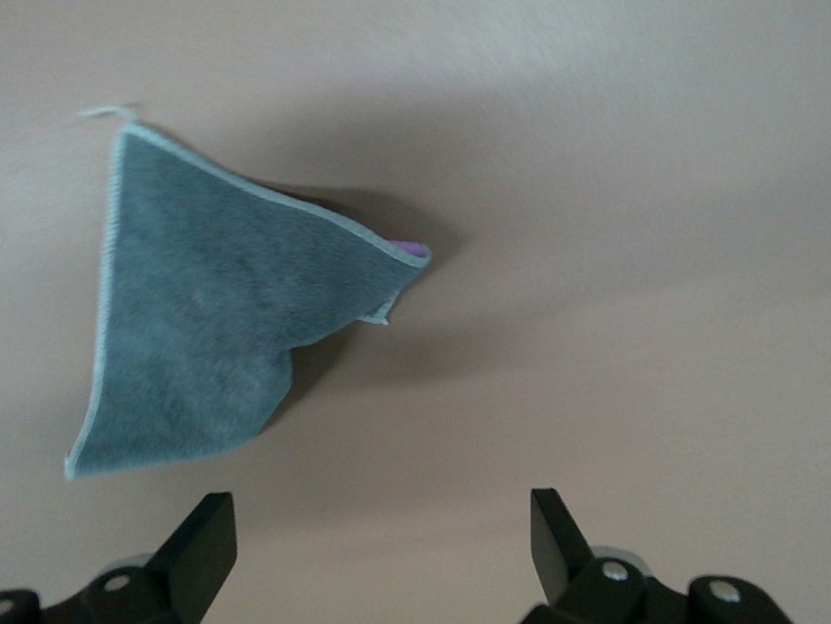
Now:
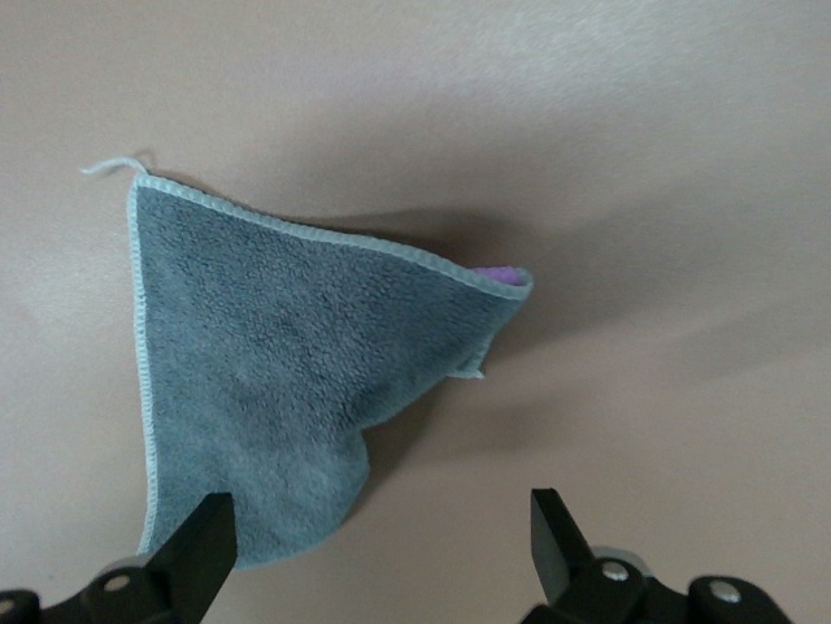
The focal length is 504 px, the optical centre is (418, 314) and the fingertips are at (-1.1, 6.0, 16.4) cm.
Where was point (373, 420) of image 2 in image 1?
[301, 342]
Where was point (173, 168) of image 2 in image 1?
[159, 122]
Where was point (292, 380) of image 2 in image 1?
[241, 305]
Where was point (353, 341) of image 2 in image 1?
[294, 281]
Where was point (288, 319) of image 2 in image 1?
[244, 258]
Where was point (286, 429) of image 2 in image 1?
[230, 344]
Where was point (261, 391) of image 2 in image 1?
[213, 313]
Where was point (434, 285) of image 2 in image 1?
[359, 248]
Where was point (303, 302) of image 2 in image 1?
[257, 247]
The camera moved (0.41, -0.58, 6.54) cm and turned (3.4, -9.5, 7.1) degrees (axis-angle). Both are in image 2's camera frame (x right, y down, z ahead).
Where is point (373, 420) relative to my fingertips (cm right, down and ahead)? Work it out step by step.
Match in image 1: (301, 342)
Lens distortion: small
Corrected for the turn = (301, 342) rotated by (-3.4, 9.5, -7.1) degrees = (392, 380)
Disparity in y = 380 − 420 = -40 px
Pixels from centre = 380 − 314 = 66 px
Depth = (focal length × move down − pixels from centre × move ahead) / disparity = (504 × (-0.58) − 66 × 6.54) / (-40) = (-292.32 − 431.64) / (-40) = -723.96 / (-40) = 18.1 cm
Right of the camera = (x − centre x) × depth / focal length = (373 − 418) × 18.1 / 504 = -1.6 cm
Down from the camera = (y − centre y) × depth / focal length = (420 − 314) × 18.1 / 504 = 3.8 cm
From the fingertips = (right, down, depth) − fingertips = (-1.6, 3.8, 18.1) − (-1.1, 6.0, 16.4) = (-0.5, -2.2, 1.7) cm
Is that point where the fingertips would close? no
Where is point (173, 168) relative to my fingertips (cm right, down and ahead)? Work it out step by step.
Match in image 1: (159, 122)
Lens distortion: small
Corrected for the turn = (159, 122) rotated by (-3.4, 9.5, -7.1) degrees = (243, 193)
Disparity in x = 243 − 173 = 70 px
Pixels from centre = 243 − 418 = -175 px
Depth = (focal length × move right − pixels from centre × move ahead) / disparity = (504 × 0.41 − (-175) × 6.54) / 70 = (206.64 − (-1144.5)) / 70 = 1351.14 / 70 = 19.3 cm
Right of the camera = (x − centre x) × depth / focal length = (173 − 418) × 19.3 / 504 = -9.4 cm
Down from the camera = (y − centre y) × depth / focal length = (168 − 314) × 19.3 / 504 = -5.6 cm
From the fingertips = (right, down, depth) − fingertips = (-9.4, -5.6, 19.3) − (-1.1, 6.0, 16.4) = (-8.3, -11.6, 2.9) cm
Is that point where the fingertips would close? no
